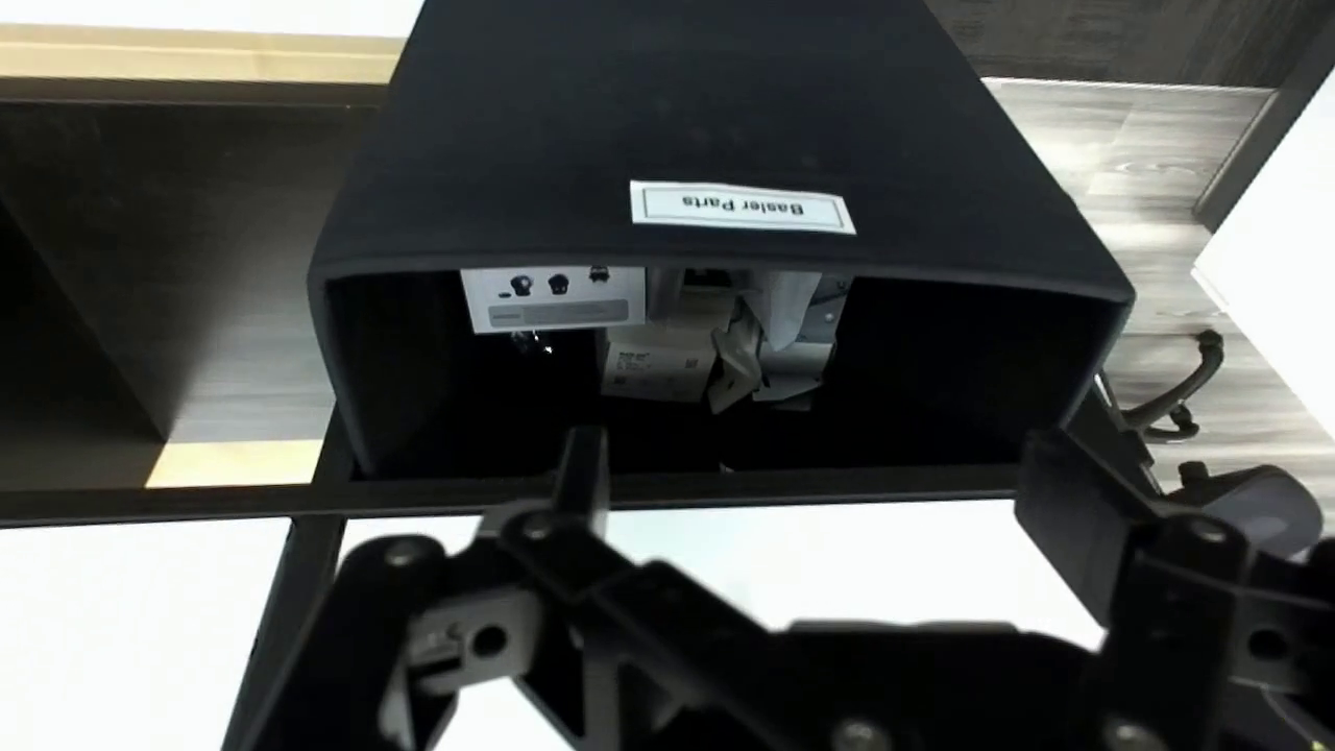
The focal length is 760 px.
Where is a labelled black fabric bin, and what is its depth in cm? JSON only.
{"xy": [563, 100], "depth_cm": 36.6}
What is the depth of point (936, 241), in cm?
30.8
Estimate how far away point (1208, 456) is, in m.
2.742
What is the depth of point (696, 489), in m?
0.353
